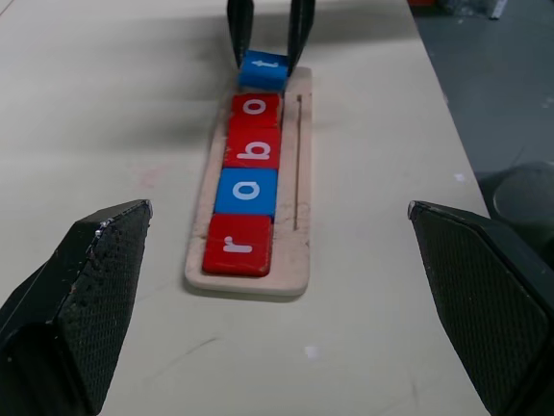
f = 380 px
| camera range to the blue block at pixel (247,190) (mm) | 203 |
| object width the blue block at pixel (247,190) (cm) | 3.1 |
